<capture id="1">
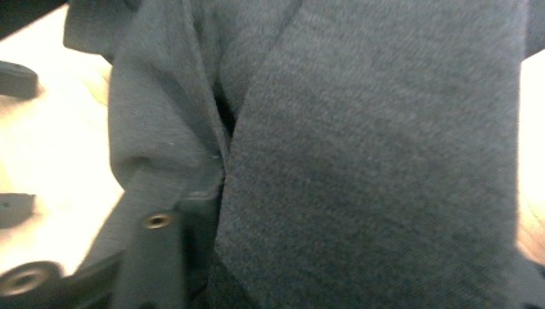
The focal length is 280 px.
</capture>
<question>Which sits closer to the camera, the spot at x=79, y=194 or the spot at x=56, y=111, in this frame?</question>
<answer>spot at x=79, y=194</answer>
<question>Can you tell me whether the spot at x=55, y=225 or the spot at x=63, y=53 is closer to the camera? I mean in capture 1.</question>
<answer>spot at x=55, y=225</answer>
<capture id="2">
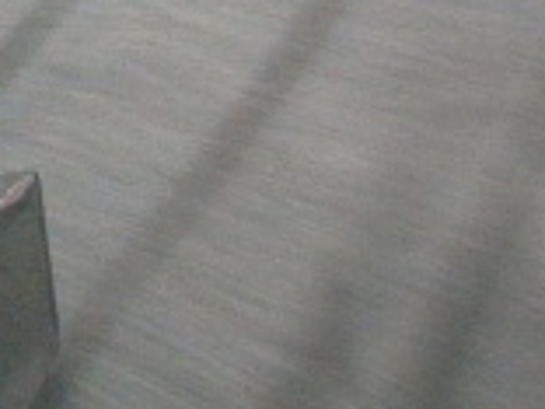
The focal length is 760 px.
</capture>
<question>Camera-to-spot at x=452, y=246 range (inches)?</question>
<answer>6.3</answer>
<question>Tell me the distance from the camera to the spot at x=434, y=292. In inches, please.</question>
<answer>6.2</answer>
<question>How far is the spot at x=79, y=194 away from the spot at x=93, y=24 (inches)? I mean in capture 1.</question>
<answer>3.8</answer>
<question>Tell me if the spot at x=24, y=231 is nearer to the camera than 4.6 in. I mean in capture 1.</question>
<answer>no</answer>
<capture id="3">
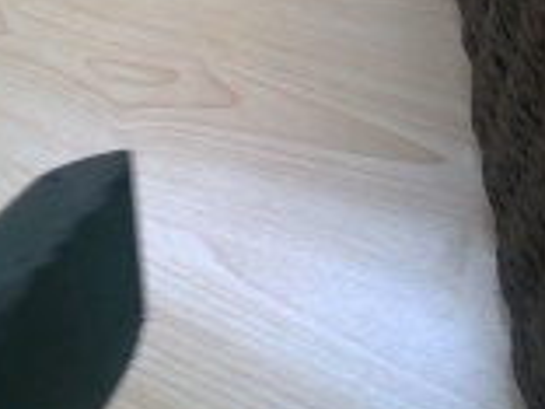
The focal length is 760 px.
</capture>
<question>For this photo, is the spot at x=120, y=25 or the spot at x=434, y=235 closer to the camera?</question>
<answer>spot at x=434, y=235</answer>
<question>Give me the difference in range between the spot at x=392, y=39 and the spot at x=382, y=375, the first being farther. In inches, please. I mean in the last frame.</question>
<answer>1.8</answer>
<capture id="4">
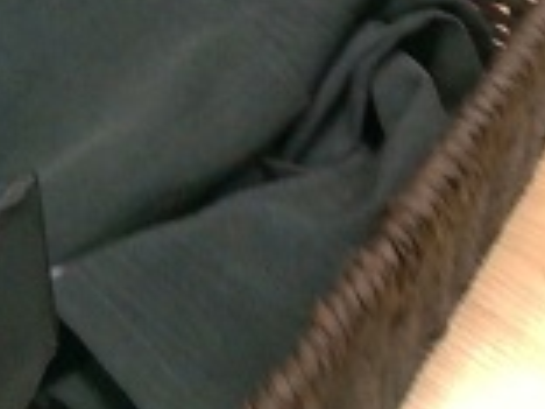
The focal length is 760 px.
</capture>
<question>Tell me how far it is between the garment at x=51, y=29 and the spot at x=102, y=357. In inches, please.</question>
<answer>4.4</answer>
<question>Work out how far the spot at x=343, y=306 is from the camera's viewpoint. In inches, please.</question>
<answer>5.7</answer>
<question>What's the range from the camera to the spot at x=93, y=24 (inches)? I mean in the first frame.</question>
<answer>5.9</answer>
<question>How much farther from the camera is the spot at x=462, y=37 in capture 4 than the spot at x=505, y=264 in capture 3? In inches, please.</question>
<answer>1.4</answer>
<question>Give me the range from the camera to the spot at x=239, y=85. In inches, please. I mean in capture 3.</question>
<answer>10.3</answer>
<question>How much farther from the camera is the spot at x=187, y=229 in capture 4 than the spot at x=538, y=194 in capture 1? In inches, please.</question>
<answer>2.8</answer>
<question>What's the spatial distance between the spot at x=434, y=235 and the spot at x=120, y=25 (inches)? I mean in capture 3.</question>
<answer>5.6</answer>
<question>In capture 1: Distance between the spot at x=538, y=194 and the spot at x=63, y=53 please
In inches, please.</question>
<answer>12.9</answer>
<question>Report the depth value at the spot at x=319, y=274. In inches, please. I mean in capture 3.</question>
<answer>9.0</answer>
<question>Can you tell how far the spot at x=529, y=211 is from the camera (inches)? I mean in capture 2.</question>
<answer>6.3</answer>
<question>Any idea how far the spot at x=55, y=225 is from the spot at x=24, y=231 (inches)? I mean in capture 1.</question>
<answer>0.7</answer>
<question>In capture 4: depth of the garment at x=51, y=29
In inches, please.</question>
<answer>9.8</answer>
